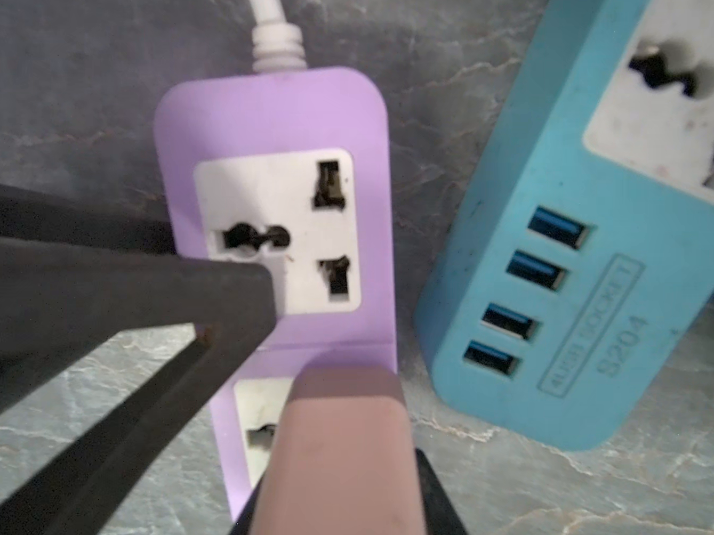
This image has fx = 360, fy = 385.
- Should the gripper move to the right or to the left in order to pull away from the blue power strip at (594, 245)?
= left
- To reach the blue power strip at (594, 245) in this image, which way should the purple power strip at (310, 110) go vertically?
= down
- Measured against the purple power strip at (310, 110), does the blue power strip at (594, 245) sit left or right in the frame?
= right
